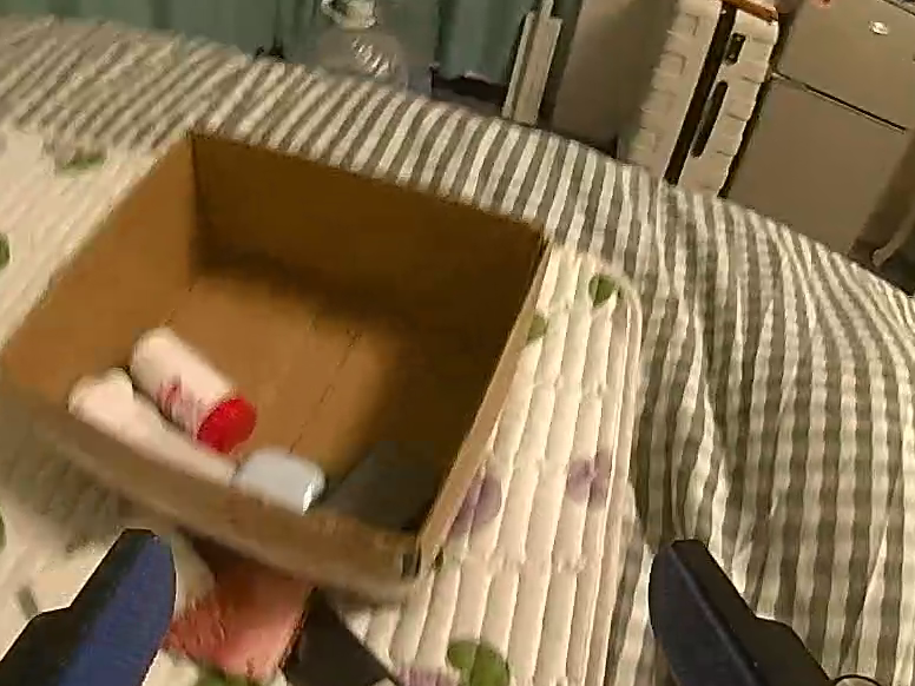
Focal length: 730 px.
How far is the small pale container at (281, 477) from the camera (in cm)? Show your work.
Actual span: about 4.3 cm
Edge pixels: (244, 460), (319, 496)
Span in the image = sqrt((319 - 244)^2 + (496 - 460)^2) = 83 px
Distance from the camera = focal length * actual span / span in the image = 730 * 4.3 / 83 = 37.8 cm
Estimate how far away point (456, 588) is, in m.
0.354
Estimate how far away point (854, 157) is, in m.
1.562
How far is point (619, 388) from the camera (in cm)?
43.3
